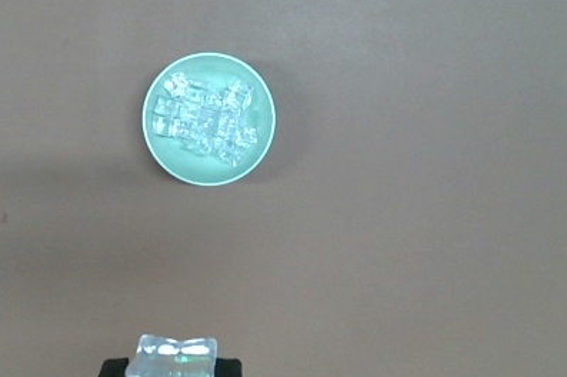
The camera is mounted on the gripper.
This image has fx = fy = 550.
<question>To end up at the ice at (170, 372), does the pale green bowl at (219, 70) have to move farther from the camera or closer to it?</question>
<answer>closer</answer>
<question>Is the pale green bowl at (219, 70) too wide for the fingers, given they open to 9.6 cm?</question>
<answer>Yes</answer>
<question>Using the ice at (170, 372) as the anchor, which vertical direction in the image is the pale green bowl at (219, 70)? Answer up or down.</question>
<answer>up</answer>
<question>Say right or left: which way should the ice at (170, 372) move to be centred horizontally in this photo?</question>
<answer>right</answer>
